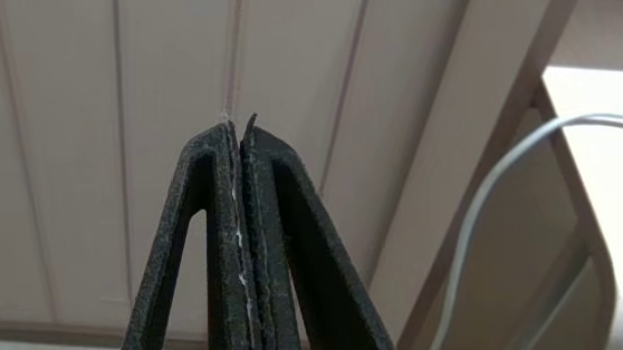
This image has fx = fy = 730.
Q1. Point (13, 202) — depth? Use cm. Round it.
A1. The camera is 86 centimetres from point (13, 202).

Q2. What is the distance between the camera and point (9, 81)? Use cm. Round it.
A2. 73 centimetres from the camera.

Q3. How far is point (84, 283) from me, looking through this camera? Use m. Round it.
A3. I'd say 0.98 metres.

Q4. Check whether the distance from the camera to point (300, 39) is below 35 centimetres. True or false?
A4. false

